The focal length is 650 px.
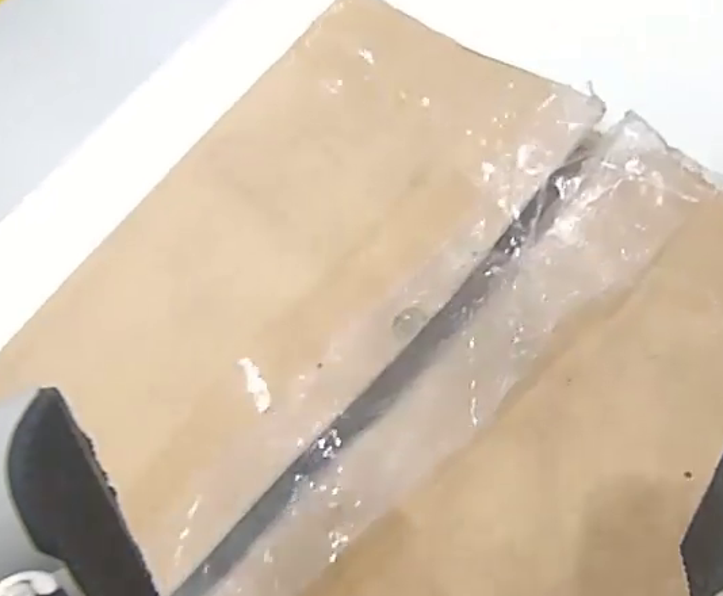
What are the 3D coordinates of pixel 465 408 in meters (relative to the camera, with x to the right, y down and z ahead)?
(0.026, 0.028, 0.163)

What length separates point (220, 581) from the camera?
162 mm

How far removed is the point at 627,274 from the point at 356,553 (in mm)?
99

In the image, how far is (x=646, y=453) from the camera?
0.476ft

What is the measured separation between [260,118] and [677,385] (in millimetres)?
160

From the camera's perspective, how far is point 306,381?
179mm

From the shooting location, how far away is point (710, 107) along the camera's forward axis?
362 mm

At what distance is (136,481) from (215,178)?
103 mm

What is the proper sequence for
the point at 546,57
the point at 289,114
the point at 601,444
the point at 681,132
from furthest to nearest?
1. the point at 546,57
2. the point at 681,132
3. the point at 289,114
4. the point at 601,444

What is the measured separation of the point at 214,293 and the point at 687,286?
134 millimetres

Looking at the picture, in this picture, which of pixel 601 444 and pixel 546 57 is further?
pixel 546 57

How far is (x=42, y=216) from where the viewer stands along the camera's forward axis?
20.35 inches

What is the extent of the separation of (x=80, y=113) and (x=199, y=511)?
1.646 meters

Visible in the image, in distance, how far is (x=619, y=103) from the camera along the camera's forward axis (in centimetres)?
38.4

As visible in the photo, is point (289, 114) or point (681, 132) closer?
point (289, 114)

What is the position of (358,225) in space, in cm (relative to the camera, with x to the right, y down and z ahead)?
(-0.1, -2.1, 19.6)

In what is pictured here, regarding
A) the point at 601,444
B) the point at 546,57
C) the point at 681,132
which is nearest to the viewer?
the point at 601,444

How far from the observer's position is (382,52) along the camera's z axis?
0.739 feet

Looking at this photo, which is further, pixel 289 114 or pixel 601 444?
pixel 289 114

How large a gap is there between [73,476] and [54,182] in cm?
48.5

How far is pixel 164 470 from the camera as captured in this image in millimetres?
183

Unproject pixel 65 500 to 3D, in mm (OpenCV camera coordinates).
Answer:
(-43, 29, 92)

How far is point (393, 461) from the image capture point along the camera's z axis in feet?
0.532
